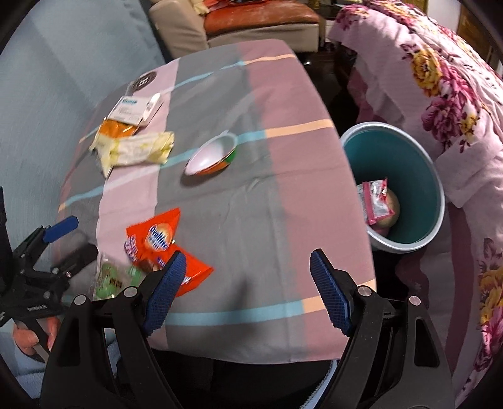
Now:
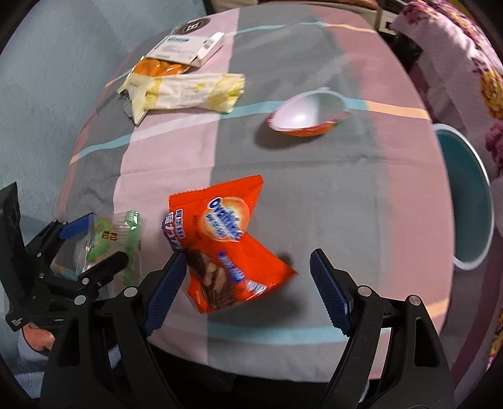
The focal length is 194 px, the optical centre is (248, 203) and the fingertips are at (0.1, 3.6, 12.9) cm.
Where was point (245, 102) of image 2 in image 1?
[175, 153]
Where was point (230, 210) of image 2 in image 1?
[161, 231]
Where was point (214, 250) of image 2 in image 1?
[155, 257]
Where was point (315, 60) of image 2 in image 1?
[228, 104]
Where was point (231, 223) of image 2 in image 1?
[161, 239]
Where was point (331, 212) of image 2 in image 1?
[232, 224]
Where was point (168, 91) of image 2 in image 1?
[124, 151]
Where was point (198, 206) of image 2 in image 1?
[143, 232]
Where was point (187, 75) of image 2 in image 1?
[136, 136]
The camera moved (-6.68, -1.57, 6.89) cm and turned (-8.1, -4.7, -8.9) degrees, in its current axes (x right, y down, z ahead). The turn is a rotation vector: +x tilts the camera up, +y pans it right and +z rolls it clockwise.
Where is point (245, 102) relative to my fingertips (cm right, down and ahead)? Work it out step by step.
Match in image 1: (175, 153)
Lens distortion: too large to triangulate
Estimated depth ≈ 18.6 cm
Right of the camera ≈ -0.4 cm
Down from the camera ≈ -10.6 cm
From the fingertips = (right, down, depth) − fingertips = (-0.4, -10.6, 18.6) − (0.1, 3.6, 12.9) = (-0.5, -14.2, 5.7) cm
Between the fingers? no
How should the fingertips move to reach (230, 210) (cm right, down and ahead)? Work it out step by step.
Match in image 1: (161, 231)
Lens distortion: too large to triangulate
Estimated depth ≈ 11.7 cm
Right of the camera = (x − centre x) × depth / focal length = (230 − 248) × 11.7 / 194 = -1.1 cm
Down from the camera = (y − centre y) × depth / focal length = (210 − 203) × 11.7 / 194 = 0.4 cm
From the fingertips = (right, down, depth) − fingertips = (-1.1, 0.4, 11.7) − (0.1, 3.6, 12.9) = (-1.2, -3.2, -1.2) cm
Between the fingers? no
